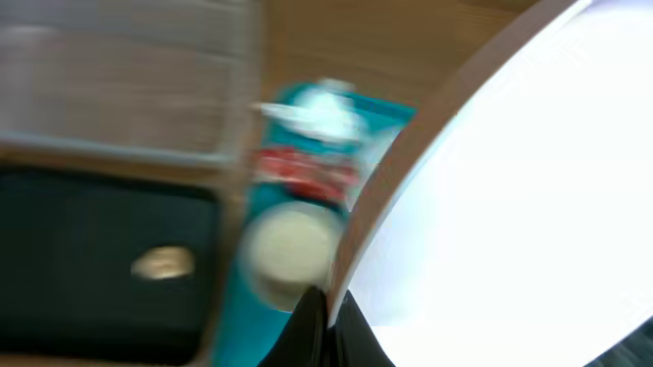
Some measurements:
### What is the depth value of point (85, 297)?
0.363 m.

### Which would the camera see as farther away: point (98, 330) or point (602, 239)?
Point (98, 330).

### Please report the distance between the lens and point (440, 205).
0.102 m.

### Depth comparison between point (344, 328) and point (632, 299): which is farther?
Point (632, 299).

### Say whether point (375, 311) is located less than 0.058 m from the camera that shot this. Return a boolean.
False

